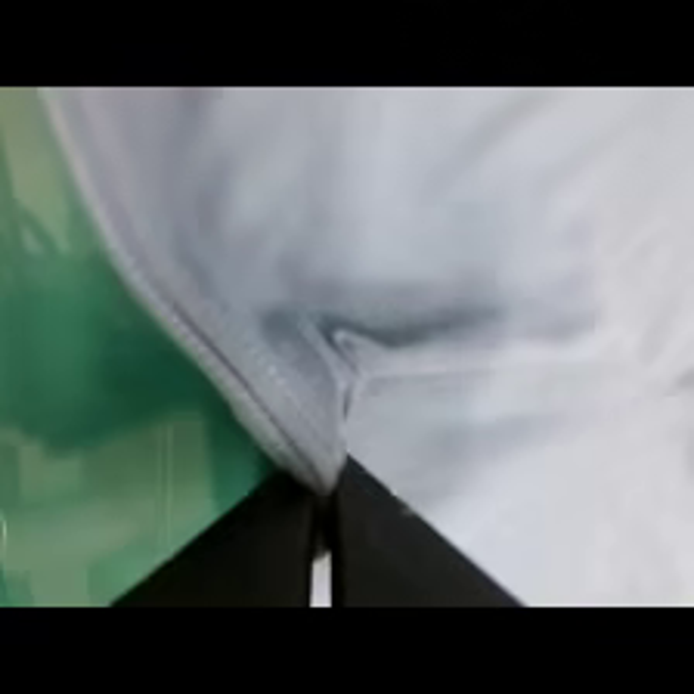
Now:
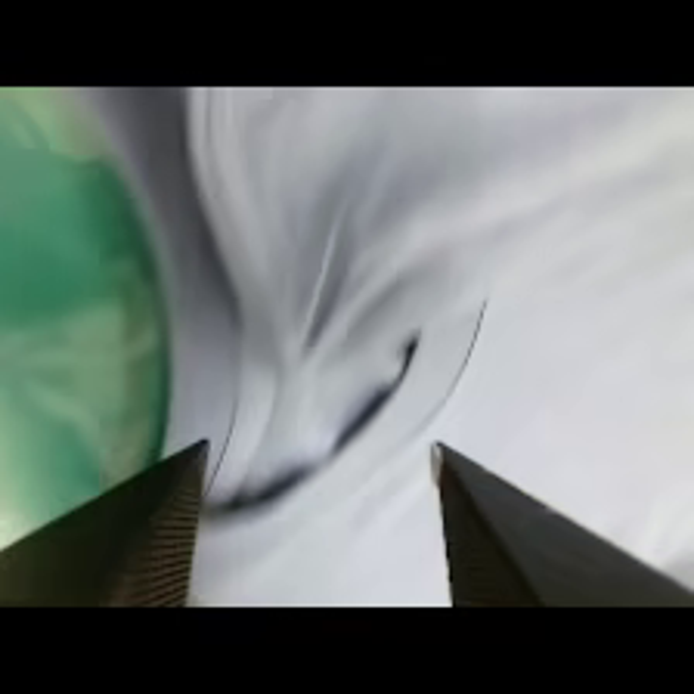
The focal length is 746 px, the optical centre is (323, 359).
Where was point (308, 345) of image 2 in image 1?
moved
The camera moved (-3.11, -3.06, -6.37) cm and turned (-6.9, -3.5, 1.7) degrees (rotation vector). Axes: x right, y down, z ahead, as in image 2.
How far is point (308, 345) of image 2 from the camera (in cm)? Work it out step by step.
Match in image 1: it moved, so can't triangulate
Depth: about 26.5 cm
